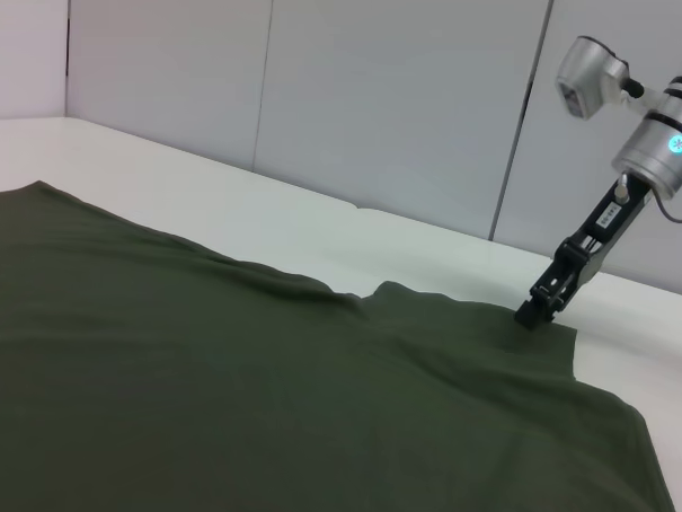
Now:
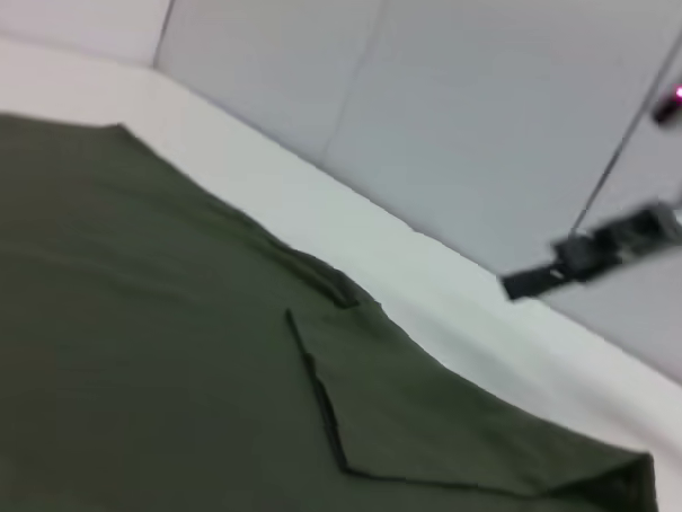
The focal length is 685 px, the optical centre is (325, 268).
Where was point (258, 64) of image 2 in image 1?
[167, 86]
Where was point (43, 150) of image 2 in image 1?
out of view
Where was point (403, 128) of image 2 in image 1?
[322, 111]
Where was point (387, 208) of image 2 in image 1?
[328, 193]
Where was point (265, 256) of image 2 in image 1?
[209, 275]
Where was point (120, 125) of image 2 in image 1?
[38, 183]
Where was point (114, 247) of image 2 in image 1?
[51, 308]
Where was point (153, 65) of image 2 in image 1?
[65, 113]
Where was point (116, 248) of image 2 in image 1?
[53, 308]
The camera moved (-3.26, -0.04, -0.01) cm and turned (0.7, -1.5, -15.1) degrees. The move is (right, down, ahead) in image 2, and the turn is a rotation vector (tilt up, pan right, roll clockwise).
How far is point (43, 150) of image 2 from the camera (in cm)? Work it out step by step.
In image 1: out of view, so can't triangulate
Estimated depth ≈ 64.0 cm
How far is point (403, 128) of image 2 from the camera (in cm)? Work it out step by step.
In image 1: (322, 111)
Lens distortion: small
With the camera's turn undone = (322, 111) rotated by (-0.7, 1.5, 15.1) degrees = (380, 127)
Disparity in x = 380 - 403 = -23 px
Pixels from centre = 380 - 325 = 55 px
Depth = (focal length · move right - pixels from centre · move ahead) / disparity = (685 · (-3.26) - 55 · (-0.01)) / (-23) = (-2233.1 - (-0.55)) / (-23) = -2232.55 / (-23) = 97.1 cm
